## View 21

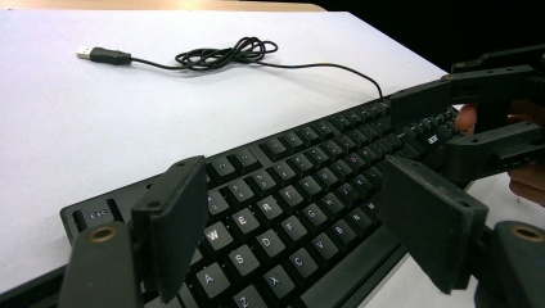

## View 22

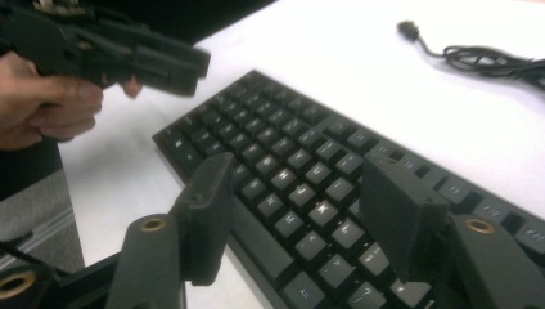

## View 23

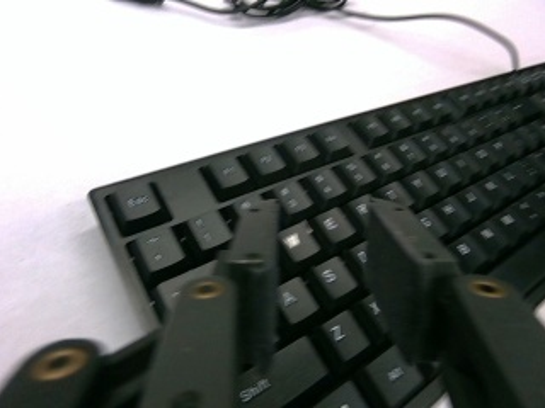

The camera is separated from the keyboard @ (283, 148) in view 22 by 0.208 m.
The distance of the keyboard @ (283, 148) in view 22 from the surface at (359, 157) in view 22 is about 0.054 m.
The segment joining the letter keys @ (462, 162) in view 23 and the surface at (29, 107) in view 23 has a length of 0.221 m.
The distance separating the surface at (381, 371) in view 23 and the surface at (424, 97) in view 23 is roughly 0.171 m.
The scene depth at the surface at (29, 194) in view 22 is 1.271 m.
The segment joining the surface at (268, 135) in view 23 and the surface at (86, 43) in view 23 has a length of 0.120 m.
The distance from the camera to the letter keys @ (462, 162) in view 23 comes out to 0.194 m.
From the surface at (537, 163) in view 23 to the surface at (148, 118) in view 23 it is 0.223 m.
